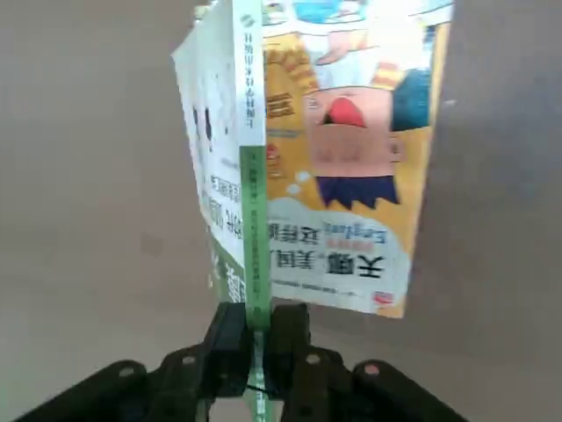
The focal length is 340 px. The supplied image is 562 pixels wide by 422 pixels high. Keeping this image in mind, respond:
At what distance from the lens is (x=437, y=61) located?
0.716 feet

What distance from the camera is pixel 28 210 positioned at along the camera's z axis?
0.399 metres

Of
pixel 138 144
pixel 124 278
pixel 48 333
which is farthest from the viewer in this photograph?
pixel 48 333

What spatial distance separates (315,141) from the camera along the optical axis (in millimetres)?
255

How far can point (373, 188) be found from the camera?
0.254m

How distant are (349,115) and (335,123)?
0.035 feet

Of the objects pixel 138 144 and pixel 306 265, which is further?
pixel 138 144

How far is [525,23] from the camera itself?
0.717 feet

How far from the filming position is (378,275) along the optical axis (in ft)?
0.901

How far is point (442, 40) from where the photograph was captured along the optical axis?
0.703 ft

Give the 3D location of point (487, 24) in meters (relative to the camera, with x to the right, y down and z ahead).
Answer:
(0.136, -0.127, 0.224)

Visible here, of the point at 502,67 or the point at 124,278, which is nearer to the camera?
the point at 502,67

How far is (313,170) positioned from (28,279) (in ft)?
1.357

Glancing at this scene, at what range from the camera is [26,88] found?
346 mm

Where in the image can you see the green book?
(250, 167)

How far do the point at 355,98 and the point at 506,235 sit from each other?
0.517 ft

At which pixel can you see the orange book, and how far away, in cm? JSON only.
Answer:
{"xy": [352, 158], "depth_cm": 25.1}

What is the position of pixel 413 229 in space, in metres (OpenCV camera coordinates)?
(0.098, 0.011, 0.255)

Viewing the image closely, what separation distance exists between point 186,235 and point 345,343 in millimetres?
191
